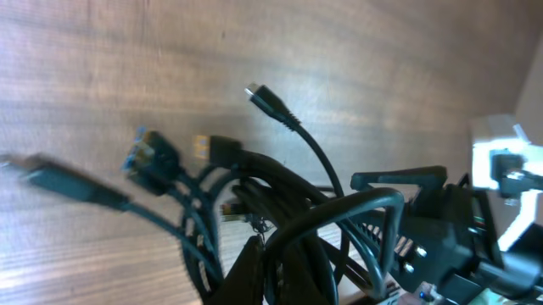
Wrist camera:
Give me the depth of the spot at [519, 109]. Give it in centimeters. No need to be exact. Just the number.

72

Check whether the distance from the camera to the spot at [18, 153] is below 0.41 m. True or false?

True.

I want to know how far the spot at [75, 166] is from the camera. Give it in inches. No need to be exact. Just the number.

9

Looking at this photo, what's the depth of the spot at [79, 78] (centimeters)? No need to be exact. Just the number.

20

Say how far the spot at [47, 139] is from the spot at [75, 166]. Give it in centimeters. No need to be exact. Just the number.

3

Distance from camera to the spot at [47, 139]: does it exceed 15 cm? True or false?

True.

